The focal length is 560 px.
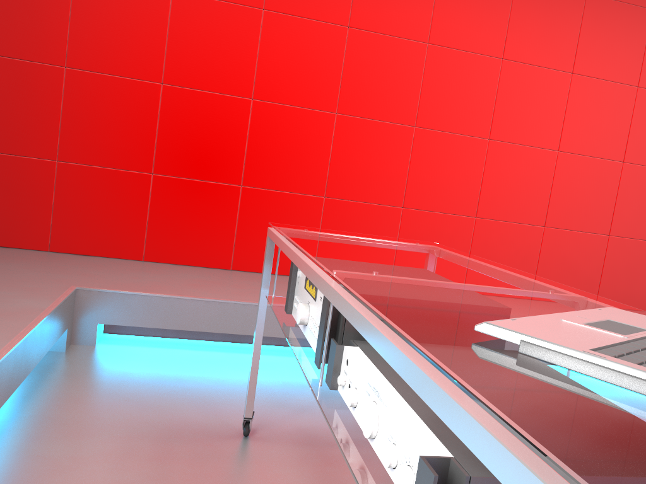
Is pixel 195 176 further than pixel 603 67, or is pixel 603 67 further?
pixel 603 67

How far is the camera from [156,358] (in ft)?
7.77

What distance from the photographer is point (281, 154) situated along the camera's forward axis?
3.27 metres

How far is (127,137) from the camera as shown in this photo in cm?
309

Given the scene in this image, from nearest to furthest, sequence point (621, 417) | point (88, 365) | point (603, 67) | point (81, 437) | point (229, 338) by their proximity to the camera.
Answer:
point (621, 417) < point (81, 437) < point (88, 365) < point (229, 338) < point (603, 67)

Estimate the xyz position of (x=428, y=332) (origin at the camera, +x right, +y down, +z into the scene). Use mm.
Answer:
(110, 95, 586)

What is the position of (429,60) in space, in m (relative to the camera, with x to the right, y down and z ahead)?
(0.64, -1.10, 3.39)

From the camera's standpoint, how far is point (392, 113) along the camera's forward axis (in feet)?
11.1

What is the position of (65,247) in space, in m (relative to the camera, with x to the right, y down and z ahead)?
(-1.42, 0.03, 3.09)

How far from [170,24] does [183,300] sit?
5.17ft

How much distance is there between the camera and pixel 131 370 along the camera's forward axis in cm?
220

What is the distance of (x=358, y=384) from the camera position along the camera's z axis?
820 mm

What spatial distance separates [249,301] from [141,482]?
1163mm

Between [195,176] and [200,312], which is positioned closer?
[200,312]

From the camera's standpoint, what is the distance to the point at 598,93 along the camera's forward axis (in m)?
3.65

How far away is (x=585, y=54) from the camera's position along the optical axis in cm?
359

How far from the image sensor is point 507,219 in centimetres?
363

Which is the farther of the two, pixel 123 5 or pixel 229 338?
pixel 123 5

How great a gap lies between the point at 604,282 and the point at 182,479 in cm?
332

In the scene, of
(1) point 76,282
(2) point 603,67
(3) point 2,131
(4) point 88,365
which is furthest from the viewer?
(2) point 603,67

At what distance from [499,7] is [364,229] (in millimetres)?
1590

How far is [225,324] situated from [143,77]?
1.49 m

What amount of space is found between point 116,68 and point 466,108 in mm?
2062
